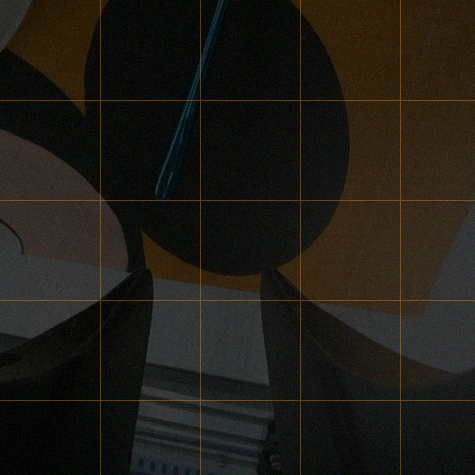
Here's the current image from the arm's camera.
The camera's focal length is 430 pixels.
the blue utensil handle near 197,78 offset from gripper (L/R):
left by 0.5 cm
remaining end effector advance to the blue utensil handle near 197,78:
10.1 cm
